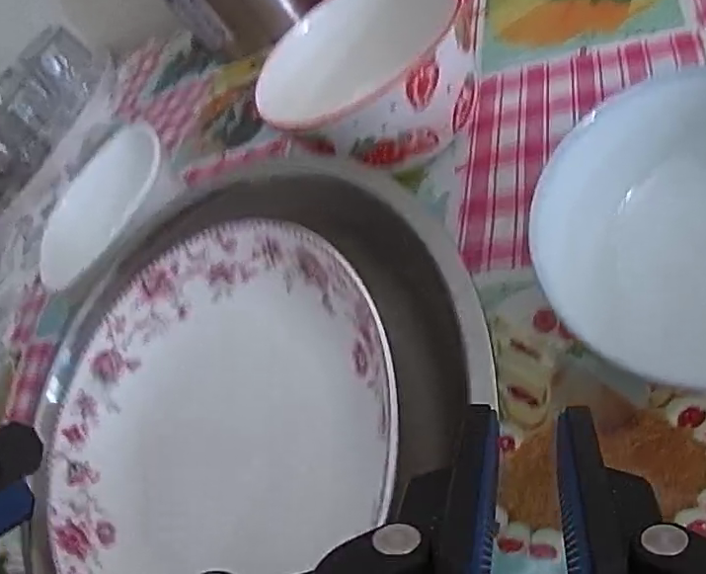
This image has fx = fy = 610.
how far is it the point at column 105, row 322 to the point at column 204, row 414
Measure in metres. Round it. 0.07 meters
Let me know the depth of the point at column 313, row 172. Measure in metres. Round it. 0.23 meters
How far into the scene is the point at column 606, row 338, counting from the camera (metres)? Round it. 0.16 meters
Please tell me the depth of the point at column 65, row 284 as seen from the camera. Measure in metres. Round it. 0.31 meters
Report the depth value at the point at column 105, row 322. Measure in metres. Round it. 0.27 meters
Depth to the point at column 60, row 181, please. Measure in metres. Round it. 0.59 meters
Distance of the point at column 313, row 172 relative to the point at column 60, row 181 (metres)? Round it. 0.47 meters
